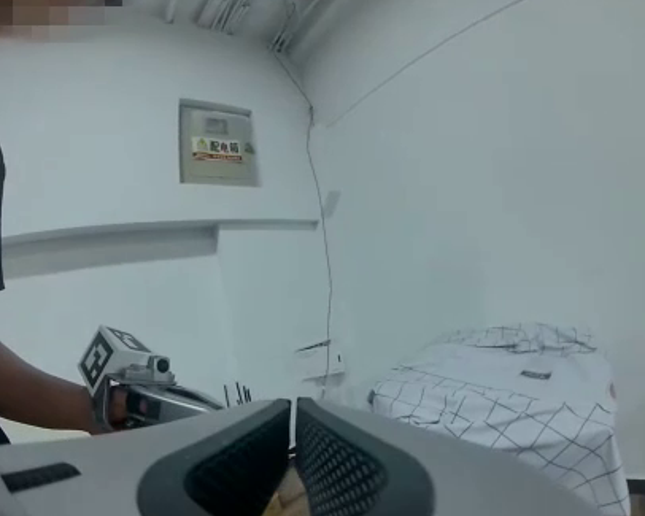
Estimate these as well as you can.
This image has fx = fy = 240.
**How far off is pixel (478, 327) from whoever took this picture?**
37.7 inches

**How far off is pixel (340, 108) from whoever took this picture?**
59.4 inches

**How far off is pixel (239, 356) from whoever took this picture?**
46.5 inches

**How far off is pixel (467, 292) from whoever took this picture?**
39.8 inches

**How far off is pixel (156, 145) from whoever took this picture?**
40.1 inches

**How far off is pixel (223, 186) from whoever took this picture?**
47.9 inches

